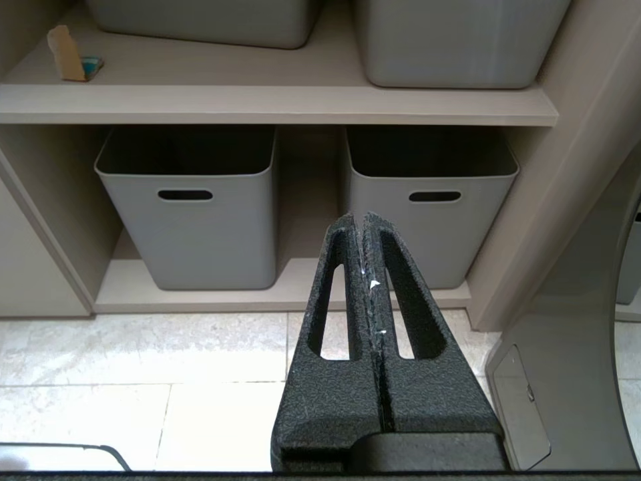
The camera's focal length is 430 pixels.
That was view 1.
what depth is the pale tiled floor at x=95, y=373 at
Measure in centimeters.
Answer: Estimated at 74.8 centimetres.
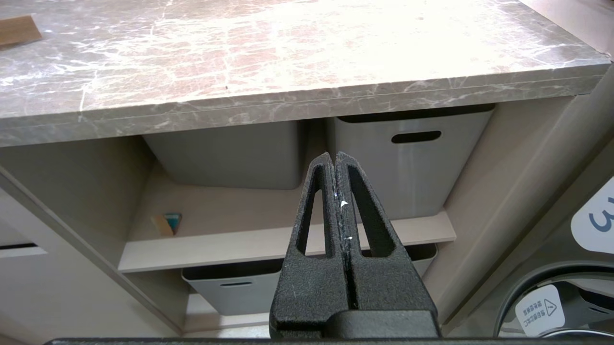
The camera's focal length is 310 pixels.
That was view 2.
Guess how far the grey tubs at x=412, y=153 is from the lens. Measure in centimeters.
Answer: That's 49.8 centimetres.
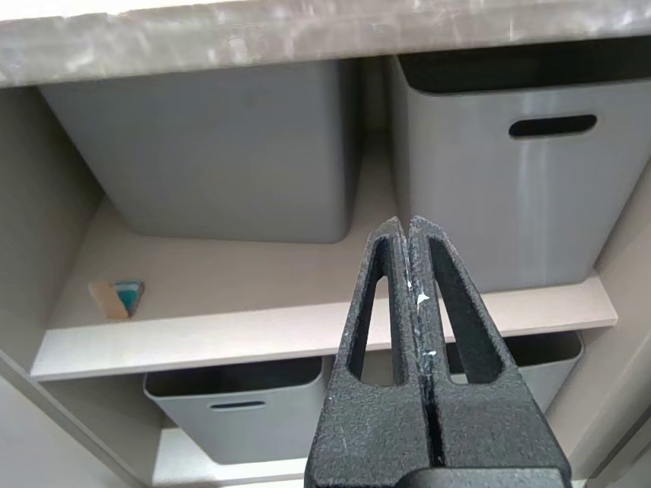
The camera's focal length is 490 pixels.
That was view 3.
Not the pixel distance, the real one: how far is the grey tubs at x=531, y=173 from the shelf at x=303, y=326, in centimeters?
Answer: Approximately 32.1 centimetres.
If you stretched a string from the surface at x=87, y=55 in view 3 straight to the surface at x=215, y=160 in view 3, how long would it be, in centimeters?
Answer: approx 32.1 centimetres
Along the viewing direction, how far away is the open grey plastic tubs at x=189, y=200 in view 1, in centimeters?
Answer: Roughly 63.8 centimetres from the viewpoint.
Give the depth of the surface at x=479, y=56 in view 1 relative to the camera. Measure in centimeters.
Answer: That's 52.4 centimetres.
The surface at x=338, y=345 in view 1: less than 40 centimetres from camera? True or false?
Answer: False.
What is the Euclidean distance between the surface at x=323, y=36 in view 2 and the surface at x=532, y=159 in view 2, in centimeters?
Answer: About 32.6 centimetres.
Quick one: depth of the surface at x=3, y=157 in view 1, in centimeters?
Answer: I'd say 53.3 centimetres.
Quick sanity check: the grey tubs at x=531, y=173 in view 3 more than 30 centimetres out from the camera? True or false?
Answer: True.
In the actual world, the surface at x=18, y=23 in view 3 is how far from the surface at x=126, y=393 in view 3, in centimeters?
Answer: It comes to 67.6 centimetres.
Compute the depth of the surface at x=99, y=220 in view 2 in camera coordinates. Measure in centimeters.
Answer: Depth: 57.5 centimetres.
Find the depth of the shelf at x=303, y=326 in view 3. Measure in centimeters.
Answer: 60.3 centimetres.
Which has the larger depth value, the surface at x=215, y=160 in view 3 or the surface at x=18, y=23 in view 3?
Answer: The more distant is the surface at x=215, y=160 in view 3.
